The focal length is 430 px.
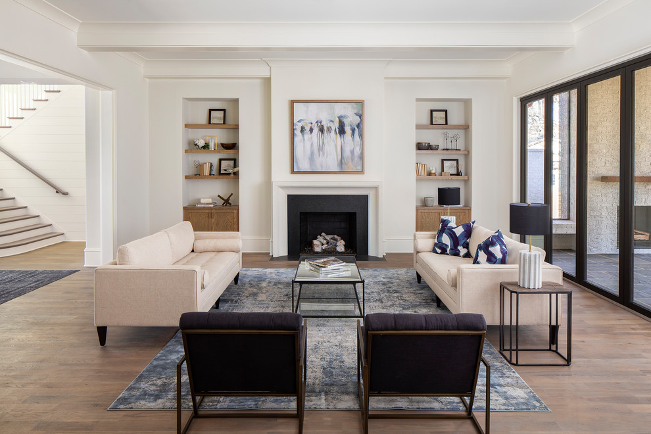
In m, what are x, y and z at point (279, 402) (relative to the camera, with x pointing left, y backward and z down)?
(0.27, -2.50, 1.09)

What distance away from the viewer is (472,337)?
2.05 m

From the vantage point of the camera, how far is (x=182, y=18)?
5.02 metres

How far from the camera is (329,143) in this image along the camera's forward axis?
681 centimetres

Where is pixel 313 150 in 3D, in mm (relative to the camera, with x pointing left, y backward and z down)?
(185, -6820, -1060)

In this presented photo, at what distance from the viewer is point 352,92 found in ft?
22.2

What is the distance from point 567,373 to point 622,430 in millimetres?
678

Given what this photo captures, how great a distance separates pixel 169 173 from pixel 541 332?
6028mm

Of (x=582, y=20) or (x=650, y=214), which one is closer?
(x=650, y=214)

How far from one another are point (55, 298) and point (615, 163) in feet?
20.3

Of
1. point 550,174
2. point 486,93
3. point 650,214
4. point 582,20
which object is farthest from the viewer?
point 486,93

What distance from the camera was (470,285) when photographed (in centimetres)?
331

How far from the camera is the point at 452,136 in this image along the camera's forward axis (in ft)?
24.8

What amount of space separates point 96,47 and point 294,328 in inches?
195

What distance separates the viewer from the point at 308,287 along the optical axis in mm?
5051

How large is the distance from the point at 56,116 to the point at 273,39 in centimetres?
582

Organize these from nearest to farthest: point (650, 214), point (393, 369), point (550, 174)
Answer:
point (393, 369) → point (650, 214) → point (550, 174)

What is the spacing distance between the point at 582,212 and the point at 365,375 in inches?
165

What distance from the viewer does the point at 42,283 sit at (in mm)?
5184

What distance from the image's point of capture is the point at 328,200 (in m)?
6.93

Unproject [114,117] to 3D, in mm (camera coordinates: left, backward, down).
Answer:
(3033, -6121, -1434)

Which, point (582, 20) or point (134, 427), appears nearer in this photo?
point (134, 427)

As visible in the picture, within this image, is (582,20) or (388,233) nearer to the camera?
(582,20)
